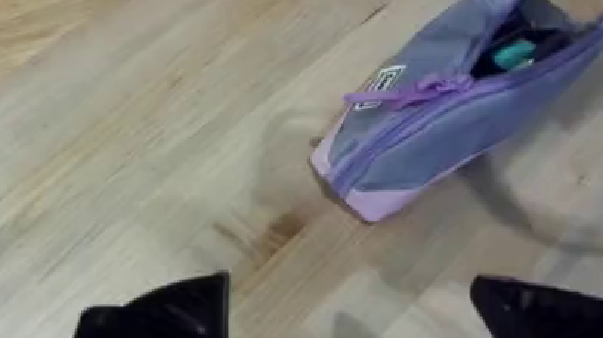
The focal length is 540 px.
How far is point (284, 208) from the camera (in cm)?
38.9
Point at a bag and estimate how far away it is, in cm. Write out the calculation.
Position in the image: (374, 149)
Edge pixels: (421, 31), (503, 139)
Apparent size = √((503 − 421)² + (139 − 31)²) = 136 px
Real size ≈ 9.0 cm
Depth = focal length × real size ÷ apparent size = 540 × 9.0 ÷ 136 = 35.7 cm
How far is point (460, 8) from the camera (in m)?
0.360
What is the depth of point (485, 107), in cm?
32.2
